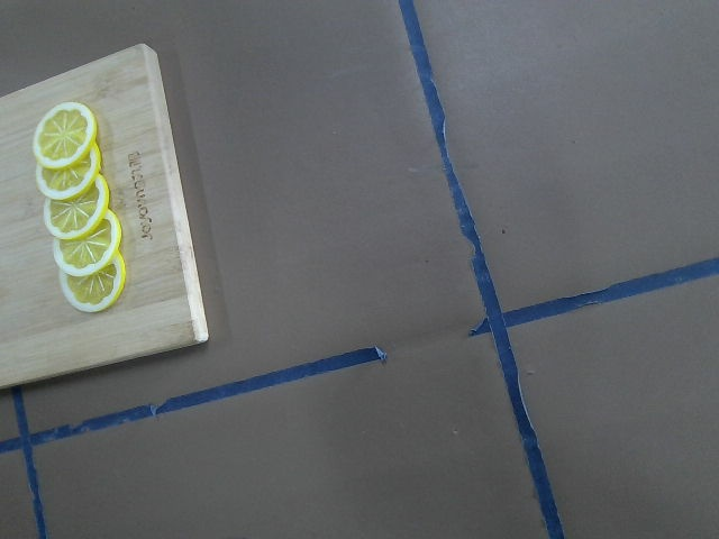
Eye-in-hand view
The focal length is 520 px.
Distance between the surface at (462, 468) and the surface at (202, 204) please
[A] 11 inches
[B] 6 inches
[A] 11 inches
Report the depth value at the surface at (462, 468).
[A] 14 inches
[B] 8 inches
[A] 14 inches
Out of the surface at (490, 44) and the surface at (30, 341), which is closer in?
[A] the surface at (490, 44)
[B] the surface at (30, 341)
[A] the surface at (490, 44)
